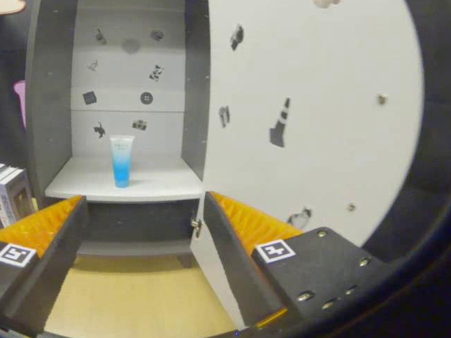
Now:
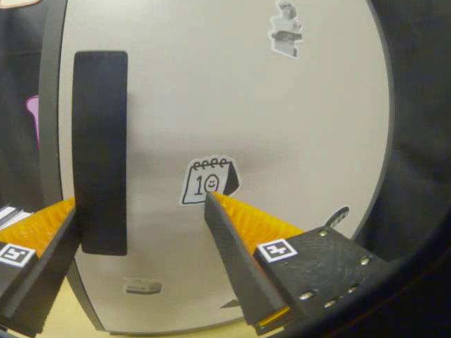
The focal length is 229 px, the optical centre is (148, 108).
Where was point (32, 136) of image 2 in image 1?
[18, 111]
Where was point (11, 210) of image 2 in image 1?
[0, 166]
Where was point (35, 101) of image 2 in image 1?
[21, 85]
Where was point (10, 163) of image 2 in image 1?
[1, 132]
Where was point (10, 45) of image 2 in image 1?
[0, 43]
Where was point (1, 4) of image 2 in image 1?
out of view
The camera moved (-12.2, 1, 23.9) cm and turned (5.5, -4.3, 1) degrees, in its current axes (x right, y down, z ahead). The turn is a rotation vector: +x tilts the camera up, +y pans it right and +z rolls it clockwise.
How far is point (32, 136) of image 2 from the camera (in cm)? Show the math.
Match in image 1: (18, 111)
Lens distortion: too large to triangulate
Depth ≈ 60.2 cm
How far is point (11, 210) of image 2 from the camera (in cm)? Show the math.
Match in image 1: (0, 166)
Lens distortion: too large to triangulate
Depth ≈ 48.0 cm
